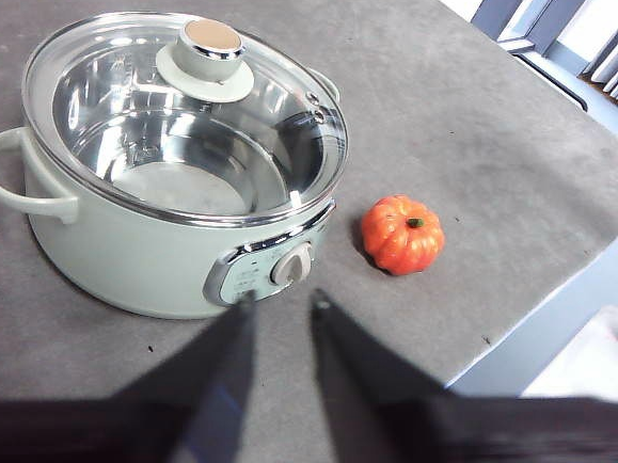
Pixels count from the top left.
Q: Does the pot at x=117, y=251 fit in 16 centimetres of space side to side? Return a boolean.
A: false
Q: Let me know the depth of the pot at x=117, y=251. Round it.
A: Estimated at 32 centimetres.
